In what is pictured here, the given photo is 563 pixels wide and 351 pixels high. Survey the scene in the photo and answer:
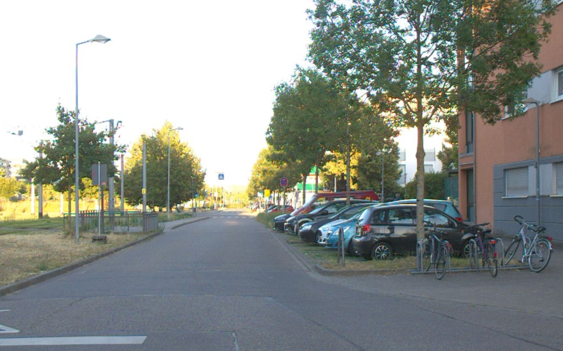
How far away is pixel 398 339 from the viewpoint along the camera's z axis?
899cm

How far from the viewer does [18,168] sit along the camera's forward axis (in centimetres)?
3041

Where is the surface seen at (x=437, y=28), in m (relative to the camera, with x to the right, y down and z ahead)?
(3.32, -3.00, 16.37)

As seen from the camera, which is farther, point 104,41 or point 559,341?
point 104,41

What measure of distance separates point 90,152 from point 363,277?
1700 cm

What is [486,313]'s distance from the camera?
37.2 feet

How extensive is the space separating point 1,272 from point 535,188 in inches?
674

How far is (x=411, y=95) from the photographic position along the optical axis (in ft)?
53.5

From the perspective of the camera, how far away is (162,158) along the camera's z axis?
76.5 metres

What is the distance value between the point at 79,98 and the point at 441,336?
21952 millimetres

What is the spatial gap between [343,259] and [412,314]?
1061 cm

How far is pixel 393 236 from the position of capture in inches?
794

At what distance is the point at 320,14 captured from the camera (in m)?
18.3

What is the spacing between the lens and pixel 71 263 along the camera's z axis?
19.8 metres

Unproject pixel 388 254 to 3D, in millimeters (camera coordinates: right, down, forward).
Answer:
(2817, 1991, 20102)

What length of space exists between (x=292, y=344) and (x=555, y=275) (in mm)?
8961

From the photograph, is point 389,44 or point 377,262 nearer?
point 377,262

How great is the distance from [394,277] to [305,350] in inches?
336

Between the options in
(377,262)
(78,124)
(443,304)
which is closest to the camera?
(443,304)

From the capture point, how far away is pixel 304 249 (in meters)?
26.7

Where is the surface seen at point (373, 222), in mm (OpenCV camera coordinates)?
(2430, 1208, 20259)

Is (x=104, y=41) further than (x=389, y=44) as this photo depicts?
Yes

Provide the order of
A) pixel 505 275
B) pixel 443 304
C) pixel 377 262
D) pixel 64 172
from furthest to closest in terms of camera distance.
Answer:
pixel 64 172
pixel 377 262
pixel 505 275
pixel 443 304
